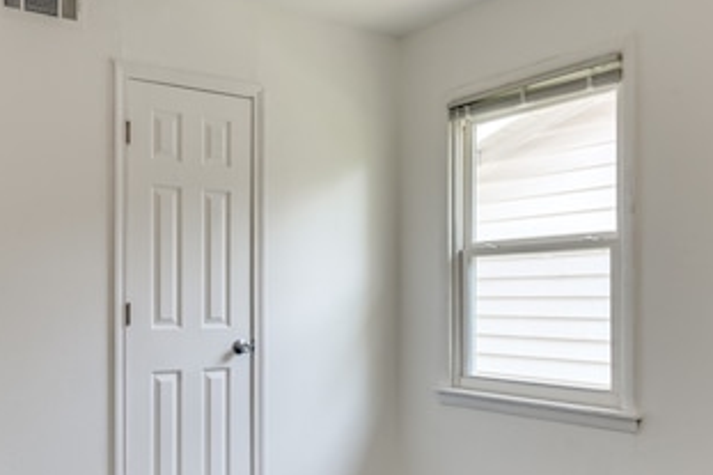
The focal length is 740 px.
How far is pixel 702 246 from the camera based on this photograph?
2939 mm

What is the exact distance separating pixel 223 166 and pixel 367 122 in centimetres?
92

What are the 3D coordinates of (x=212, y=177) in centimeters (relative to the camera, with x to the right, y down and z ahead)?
(-64, -26, 326)

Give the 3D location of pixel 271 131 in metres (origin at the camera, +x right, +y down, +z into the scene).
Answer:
(-0.40, -0.48, 3.49)

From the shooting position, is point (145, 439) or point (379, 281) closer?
point (145, 439)

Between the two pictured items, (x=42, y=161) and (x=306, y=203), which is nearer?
(x=42, y=161)

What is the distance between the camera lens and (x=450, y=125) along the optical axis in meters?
3.82

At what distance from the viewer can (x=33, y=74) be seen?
8.96 feet

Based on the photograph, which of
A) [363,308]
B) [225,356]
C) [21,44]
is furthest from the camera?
[363,308]

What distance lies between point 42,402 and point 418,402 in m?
1.95

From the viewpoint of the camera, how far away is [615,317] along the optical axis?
124 inches

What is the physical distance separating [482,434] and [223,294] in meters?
1.38

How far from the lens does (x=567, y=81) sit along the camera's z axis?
3383 mm

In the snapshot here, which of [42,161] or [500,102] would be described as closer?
[42,161]

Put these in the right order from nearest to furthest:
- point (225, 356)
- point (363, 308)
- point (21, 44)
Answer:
point (21, 44) → point (225, 356) → point (363, 308)

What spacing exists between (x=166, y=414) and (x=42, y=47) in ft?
5.11

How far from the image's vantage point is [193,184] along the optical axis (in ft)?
10.5

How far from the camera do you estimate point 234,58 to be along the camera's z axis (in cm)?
338

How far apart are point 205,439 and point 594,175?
6.37ft

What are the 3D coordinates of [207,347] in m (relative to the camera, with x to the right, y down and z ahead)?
(-0.65, 0.48, 3.18)

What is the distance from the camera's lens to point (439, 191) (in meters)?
3.84

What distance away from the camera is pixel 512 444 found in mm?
3453

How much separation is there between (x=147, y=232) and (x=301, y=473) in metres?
1.39
